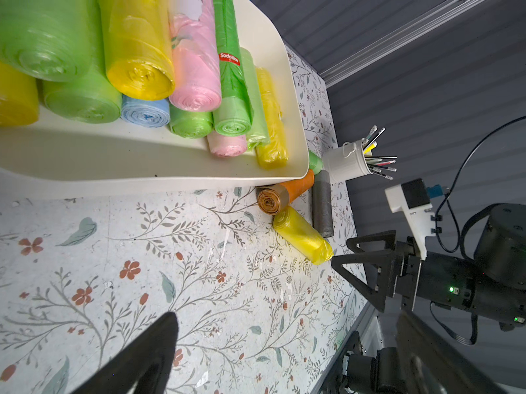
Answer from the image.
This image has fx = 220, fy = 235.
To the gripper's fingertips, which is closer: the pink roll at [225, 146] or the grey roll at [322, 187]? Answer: the pink roll
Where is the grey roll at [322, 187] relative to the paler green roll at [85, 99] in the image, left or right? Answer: right
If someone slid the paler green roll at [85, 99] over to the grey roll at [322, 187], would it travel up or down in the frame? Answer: down
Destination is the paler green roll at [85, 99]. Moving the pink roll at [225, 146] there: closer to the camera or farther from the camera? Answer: closer
